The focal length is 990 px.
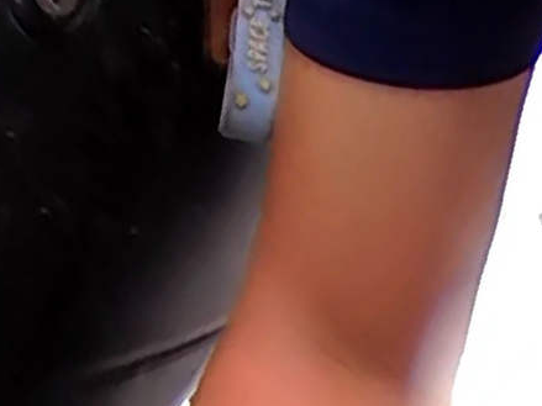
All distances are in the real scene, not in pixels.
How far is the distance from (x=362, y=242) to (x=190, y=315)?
0.16m

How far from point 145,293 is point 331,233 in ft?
0.43

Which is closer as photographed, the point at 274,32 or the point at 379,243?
the point at 379,243

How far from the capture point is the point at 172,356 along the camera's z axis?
43.7cm

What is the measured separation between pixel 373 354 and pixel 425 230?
4.0 centimetres

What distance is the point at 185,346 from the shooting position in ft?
1.46

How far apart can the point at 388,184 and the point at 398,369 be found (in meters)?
0.06

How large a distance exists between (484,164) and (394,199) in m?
0.03

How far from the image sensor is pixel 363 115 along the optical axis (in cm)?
28.1

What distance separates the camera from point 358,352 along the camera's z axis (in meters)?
0.29

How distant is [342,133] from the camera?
28.6cm

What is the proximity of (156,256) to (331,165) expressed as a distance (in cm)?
12.4

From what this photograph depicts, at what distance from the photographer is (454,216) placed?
0.29 meters

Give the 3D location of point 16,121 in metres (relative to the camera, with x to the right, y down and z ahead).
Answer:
(-0.084, -0.027, 0.326)

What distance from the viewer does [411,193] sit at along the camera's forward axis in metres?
0.29

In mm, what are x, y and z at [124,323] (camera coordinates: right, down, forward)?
(-60, 49, 400)

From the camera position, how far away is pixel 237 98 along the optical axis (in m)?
0.32

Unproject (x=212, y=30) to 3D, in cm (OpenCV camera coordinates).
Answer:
(-2.0, -5.9, 34.1)

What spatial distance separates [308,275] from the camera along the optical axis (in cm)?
29.5
